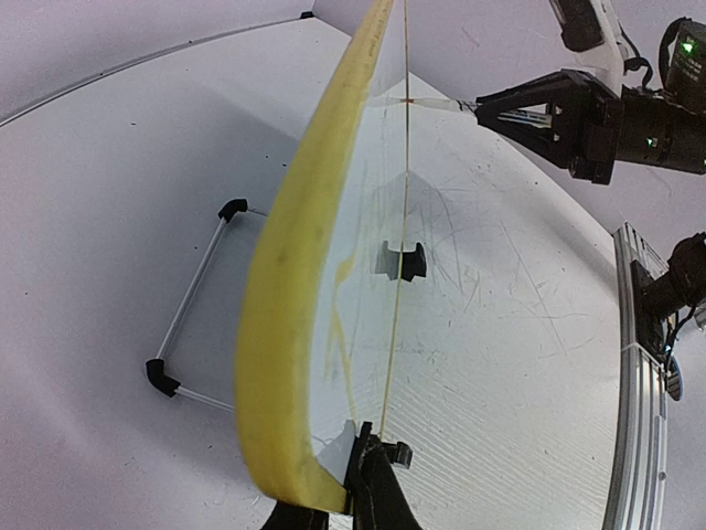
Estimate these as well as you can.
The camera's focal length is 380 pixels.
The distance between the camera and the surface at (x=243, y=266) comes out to 27.2cm.
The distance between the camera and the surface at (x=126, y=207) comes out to 26.0cm.
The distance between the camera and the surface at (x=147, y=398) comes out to 19.5cm.
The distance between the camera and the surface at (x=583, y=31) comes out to 18.9cm.
